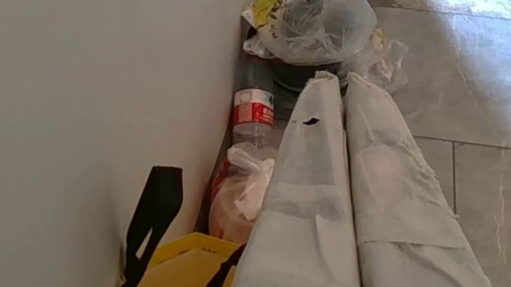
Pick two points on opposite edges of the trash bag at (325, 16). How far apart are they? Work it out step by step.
Actual span: about 20.9 cm
Opposite edges: (246, 19), (375, 15)
Apparent span = sqrt((375 - 246)^2 + (19 - 15)^2) = 129 px
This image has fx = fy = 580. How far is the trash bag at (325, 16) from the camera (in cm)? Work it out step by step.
Depth = focal length * actual span / apparent span = 580 * 20.9 / 129 = 94.0 cm
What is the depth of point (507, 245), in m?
0.86
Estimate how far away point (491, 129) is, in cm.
101.9
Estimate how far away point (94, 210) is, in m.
0.48
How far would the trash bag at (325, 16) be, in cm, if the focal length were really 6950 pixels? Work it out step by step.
Depth = focal length * actual span / apparent span = 6950 * 20.9 / 129 = 1126.0 cm
